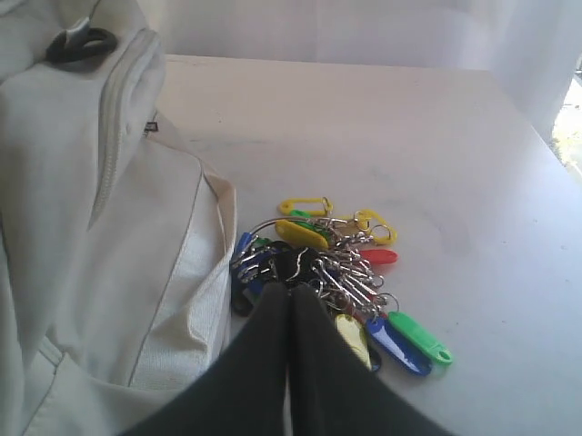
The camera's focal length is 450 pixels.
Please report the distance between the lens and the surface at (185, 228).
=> Approximately 0.324 m
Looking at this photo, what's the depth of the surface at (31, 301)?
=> Approximately 0.174 m
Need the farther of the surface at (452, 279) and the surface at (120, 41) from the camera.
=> The surface at (452, 279)
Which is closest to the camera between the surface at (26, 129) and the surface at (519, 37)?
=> The surface at (26, 129)
